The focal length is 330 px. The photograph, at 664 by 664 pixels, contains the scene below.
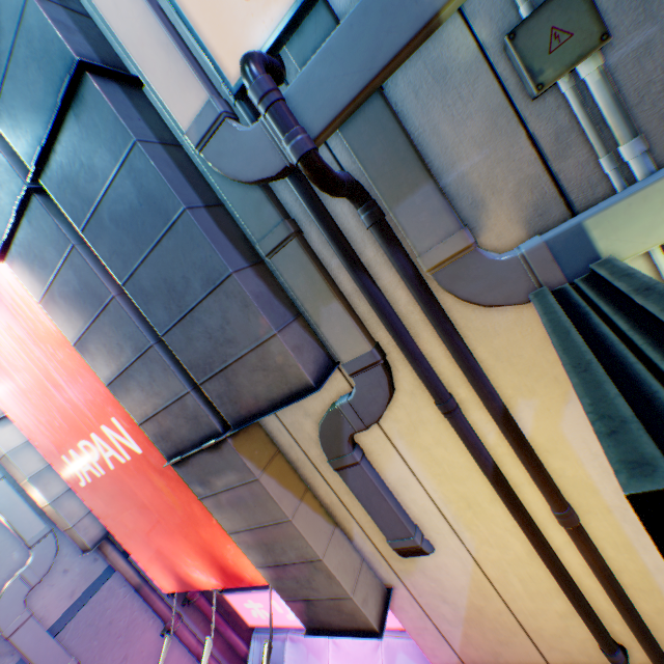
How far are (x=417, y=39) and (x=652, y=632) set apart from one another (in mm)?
4475

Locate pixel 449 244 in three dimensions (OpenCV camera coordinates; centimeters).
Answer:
(67, -50, 189)

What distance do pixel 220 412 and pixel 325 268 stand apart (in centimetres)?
164

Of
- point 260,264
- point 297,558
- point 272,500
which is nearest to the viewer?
point 260,264

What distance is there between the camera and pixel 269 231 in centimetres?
237

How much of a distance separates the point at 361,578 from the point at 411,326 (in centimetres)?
275

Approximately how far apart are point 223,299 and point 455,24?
6.71 ft

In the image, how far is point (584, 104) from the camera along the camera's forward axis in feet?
5.37

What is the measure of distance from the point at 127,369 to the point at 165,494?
2.06 metres

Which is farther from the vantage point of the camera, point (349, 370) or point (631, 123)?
point (349, 370)

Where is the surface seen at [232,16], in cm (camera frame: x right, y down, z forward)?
(-53, -169, 177)

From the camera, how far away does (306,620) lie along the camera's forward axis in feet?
12.1

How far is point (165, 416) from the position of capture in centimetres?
316

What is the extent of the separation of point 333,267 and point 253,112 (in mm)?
1080

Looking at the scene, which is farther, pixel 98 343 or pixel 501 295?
pixel 98 343

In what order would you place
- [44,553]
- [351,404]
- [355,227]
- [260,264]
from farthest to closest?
[44,553] → [351,404] → [260,264] → [355,227]

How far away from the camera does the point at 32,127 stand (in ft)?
7.80

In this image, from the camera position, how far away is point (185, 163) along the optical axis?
7.78ft

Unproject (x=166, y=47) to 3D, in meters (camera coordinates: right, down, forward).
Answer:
(-0.94, -1.62, 1.89)

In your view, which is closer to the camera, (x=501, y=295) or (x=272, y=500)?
(x=501, y=295)

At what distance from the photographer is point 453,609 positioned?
3.43m

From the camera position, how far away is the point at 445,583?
332cm

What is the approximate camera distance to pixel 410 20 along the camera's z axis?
1.46 m
